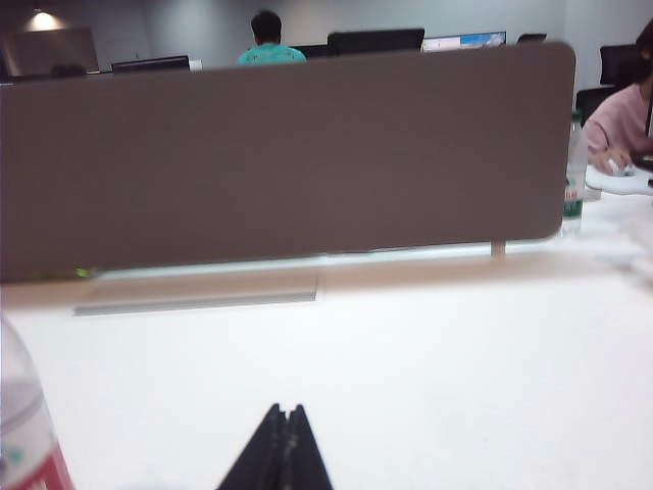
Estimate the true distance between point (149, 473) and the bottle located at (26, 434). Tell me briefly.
Straight line: 14.1 cm.
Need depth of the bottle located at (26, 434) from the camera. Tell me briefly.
Roughly 28.5 cm.
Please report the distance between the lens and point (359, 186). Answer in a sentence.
It's 76.1 cm away.
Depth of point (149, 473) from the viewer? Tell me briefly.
Looks like 39.8 cm.
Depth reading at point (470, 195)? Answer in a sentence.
It's about 76.5 cm away.
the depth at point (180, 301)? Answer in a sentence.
I'd say 72.4 cm.
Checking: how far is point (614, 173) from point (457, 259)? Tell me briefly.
Roughly 76.3 cm in a straight line.
